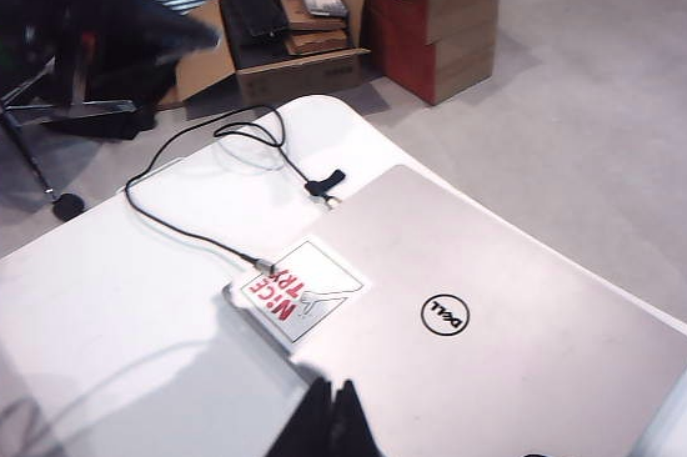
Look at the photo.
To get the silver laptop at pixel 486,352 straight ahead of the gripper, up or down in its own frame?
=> It's down in the gripper's frame.
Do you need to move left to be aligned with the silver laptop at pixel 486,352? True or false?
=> false
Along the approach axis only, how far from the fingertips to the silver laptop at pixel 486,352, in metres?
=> The silver laptop at pixel 486,352 is 0.247 metres ahead.
